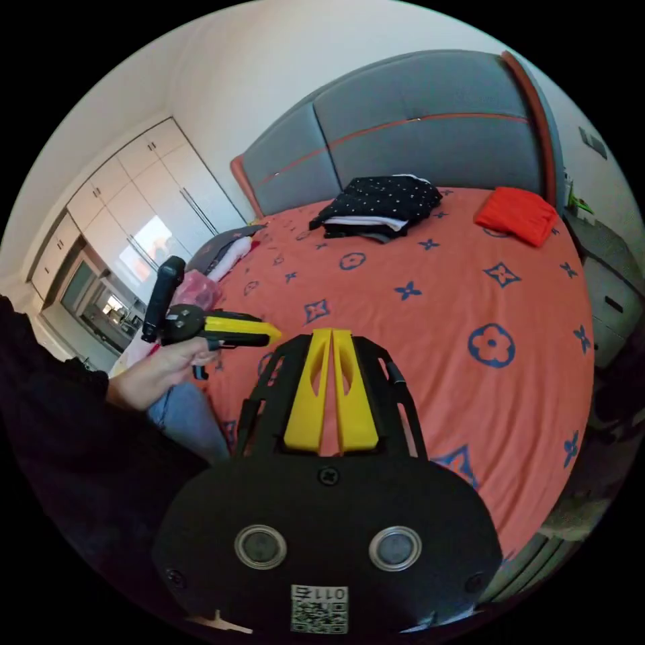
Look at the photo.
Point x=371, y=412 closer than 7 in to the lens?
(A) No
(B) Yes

B

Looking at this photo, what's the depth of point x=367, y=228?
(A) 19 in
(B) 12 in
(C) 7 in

A

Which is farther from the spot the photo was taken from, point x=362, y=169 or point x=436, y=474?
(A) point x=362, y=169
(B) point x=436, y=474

A

